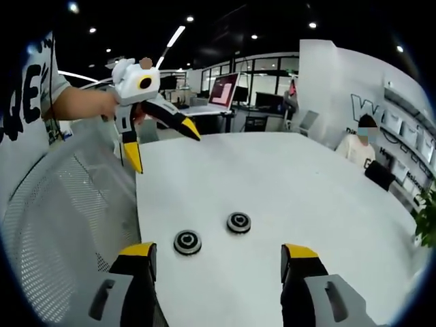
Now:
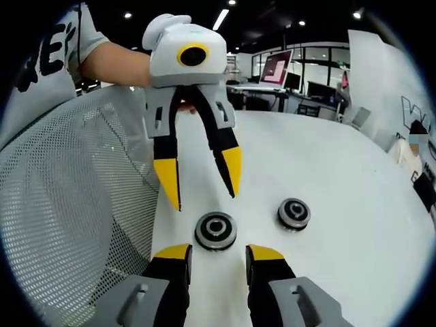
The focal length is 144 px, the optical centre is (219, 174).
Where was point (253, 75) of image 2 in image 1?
[202, 90]
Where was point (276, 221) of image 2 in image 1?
[227, 229]
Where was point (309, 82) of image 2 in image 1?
[257, 93]
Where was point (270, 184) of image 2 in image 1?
[220, 204]
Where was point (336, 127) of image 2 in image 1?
[282, 137]
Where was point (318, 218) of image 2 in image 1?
[259, 222]
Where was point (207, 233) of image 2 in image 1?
[182, 243]
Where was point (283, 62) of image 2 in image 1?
[230, 85]
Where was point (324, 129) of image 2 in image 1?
[270, 141]
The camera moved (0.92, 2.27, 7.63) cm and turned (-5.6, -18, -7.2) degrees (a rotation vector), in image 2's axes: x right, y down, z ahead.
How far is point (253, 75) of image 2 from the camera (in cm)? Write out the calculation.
In image 1: (202, 90)
Lens distortion: too large to triangulate
Estimated depth ≈ 408.1 cm
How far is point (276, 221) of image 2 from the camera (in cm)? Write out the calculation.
In image 1: (227, 229)
Lens distortion: too large to triangulate
Estimated depth ≈ 16.2 cm
